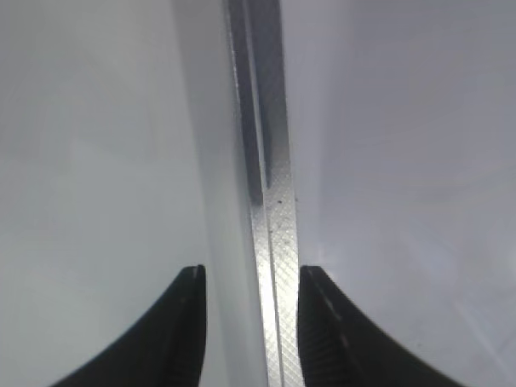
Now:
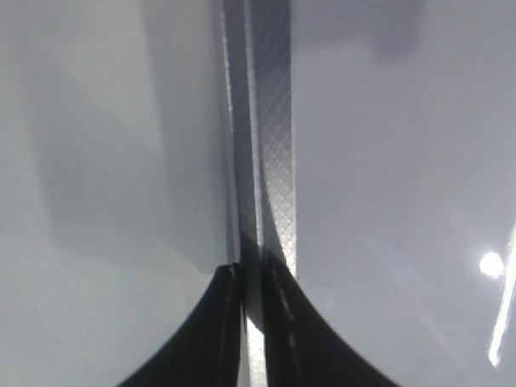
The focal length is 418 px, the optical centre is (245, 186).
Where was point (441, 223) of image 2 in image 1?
[412, 154]
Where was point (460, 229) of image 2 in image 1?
[429, 160]
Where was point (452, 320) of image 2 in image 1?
[429, 244]
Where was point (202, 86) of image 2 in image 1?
[219, 38]
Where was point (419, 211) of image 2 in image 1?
[393, 143]
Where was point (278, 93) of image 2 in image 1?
[275, 43]
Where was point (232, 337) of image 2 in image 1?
on the gripper
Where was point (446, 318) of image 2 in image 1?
[423, 241]
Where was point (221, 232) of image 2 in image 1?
[235, 156]
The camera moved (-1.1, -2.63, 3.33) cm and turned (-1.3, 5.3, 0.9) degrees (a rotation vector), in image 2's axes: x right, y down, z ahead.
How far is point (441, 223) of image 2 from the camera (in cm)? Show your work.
Match in image 1: (412, 154)
Lens distortion: small
Corrected for the turn = (412, 154) rotated by (1.3, -5.3, -0.9) degrees = (368, 143)
Shift in y = 143 - 223 = -80 px
Pixels from centre = 143 - 186 = -43 px
Depth = (focal length × move down - pixels from centre × move ahead) / shift = (418 × (-2.63) - (-43) × 3.33) / (-80) = (-1099.34 - (-143.19)) / (-80) = -956.15 / (-80) = 12.0 cm
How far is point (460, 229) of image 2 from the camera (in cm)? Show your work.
Match in image 1: (429, 160)
Lens distortion: small
Corrected for the turn = (429, 160) rotated by (1.3, -5.3, -0.9) degrees = (384, 149)
Shift in y = 149 - 229 = -80 px
Pixels from centre = 149 - 186 = -37 px
Depth = (focal length × move down - pixels from centre × move ahead) / shift = (418 × (-2.63) - (-37) × 3.33) / (-80) = (-1099.34 - (-123.21)) / (-80) = -976.13 / (-80) = 12.2 cm
